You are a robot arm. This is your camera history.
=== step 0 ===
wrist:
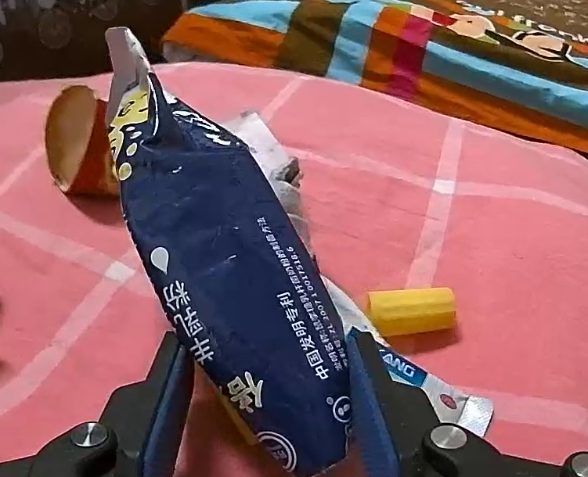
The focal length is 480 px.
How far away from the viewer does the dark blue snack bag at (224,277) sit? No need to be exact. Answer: Estimated at 111 millimeters.
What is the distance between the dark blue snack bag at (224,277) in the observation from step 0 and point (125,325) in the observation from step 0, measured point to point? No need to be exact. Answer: roughly 63 millimeters
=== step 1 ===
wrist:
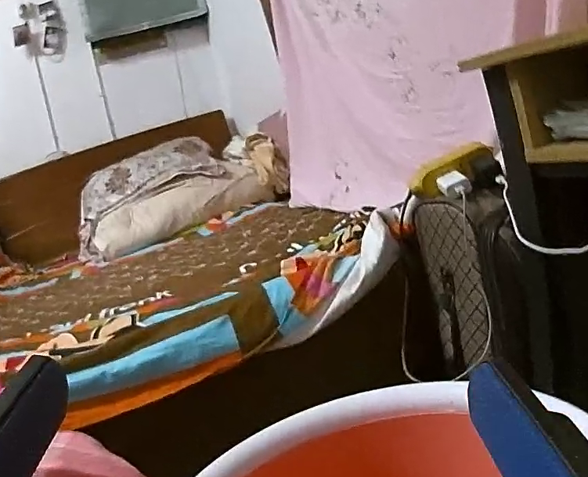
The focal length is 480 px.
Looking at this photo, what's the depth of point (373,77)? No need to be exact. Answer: I'd estimate 1399 millimeters.
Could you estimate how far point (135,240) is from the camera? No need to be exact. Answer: I'd estimate 1967 millimeters.
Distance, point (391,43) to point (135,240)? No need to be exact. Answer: ~1306 millimeters
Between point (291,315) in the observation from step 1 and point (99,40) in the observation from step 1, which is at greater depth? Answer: Point (99,40) in the observation from step 1, it's more distant.
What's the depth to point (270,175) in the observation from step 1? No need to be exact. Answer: I'd estimate 2244 millimeters.
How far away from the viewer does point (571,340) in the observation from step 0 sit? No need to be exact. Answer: Approximately 145 millimeters.
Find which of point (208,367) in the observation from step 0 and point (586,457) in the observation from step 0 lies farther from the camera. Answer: I'd go with point (208,367) in the observation from step 0.
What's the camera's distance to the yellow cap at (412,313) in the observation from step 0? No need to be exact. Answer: It's 150 millimeters away.
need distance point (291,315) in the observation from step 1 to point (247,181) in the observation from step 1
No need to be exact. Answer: Approximately 1514 millimeters.
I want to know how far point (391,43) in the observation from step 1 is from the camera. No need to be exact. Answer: It's 1268 millimeters away.
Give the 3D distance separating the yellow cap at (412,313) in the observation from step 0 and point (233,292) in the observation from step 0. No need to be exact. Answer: About 66 millimeters apart.
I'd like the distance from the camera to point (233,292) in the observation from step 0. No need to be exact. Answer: Somewhere near 110 millimeters.
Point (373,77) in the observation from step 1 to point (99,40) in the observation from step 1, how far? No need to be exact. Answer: Somewhere around 1776 millimeters.
